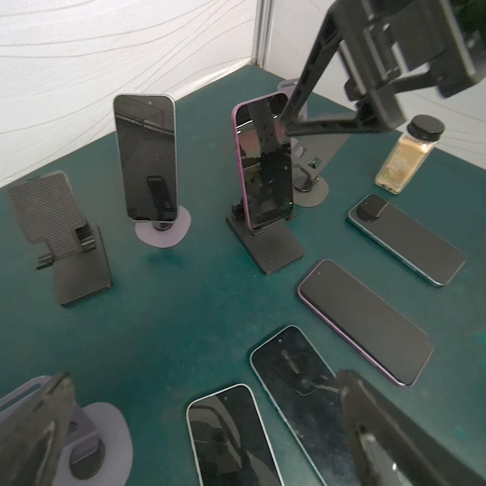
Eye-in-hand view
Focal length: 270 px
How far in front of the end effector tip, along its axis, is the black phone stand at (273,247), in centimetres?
About 27.7 centimetres, forward only.
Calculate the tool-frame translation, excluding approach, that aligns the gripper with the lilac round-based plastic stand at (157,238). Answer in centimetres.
The gripper should go 6.7 centimetres to the left and 10.4 centimetres down.
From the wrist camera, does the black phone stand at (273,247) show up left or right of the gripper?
That's right.
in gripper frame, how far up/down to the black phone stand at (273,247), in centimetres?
In the gripper frame, the vertical correction needed to align with the black phone stand at (273,247) is 10.4 centimetres down.
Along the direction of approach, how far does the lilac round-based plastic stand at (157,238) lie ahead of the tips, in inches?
Estimated 12.0 inches.
